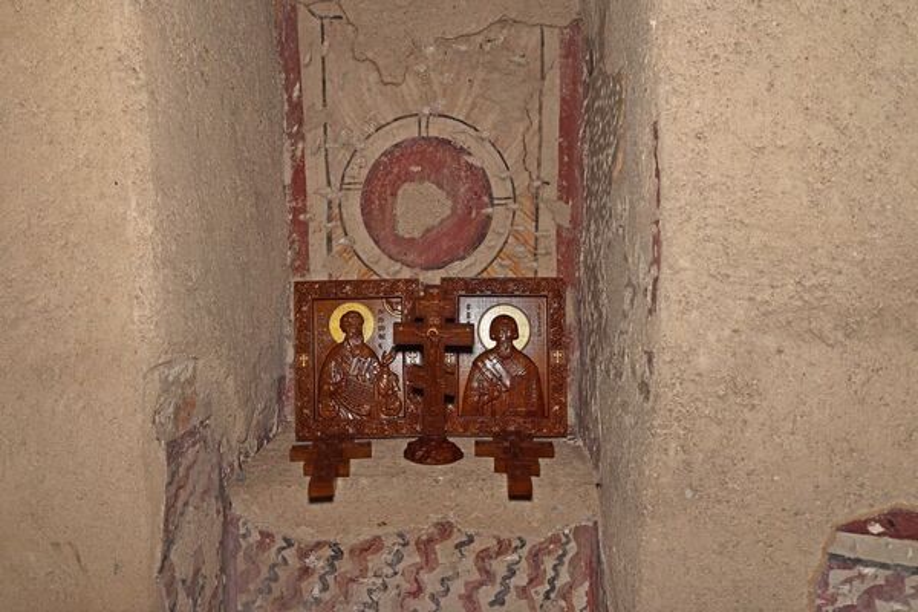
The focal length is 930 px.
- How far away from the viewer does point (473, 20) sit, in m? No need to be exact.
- 1.7 metres.
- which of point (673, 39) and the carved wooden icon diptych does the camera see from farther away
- The carved wooden icon diptych.
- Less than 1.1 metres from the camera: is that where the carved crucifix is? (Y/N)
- N.
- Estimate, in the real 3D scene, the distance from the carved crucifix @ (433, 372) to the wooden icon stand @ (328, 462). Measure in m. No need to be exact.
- 0.2 metres.
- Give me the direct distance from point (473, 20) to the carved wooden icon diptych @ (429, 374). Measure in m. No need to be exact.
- 0.7 metres.
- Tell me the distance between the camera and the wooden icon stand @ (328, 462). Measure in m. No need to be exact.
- 1.5 metres.
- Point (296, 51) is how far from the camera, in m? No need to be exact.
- 1.7 metres.
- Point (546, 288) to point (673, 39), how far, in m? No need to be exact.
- 0.6 metres.
